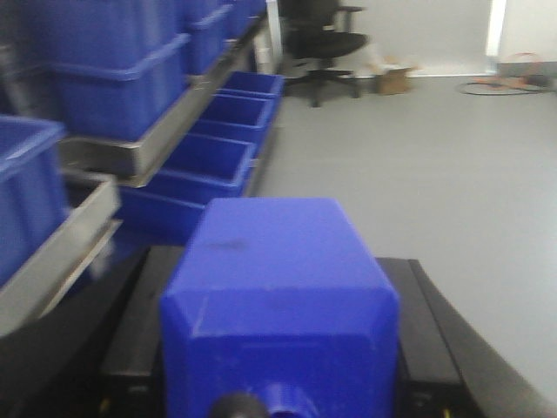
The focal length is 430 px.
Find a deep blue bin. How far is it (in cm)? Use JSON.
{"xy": [279, 305], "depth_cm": 7.7}
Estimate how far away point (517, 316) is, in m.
1.417
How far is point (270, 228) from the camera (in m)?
0.101
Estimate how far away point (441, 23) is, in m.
3.340
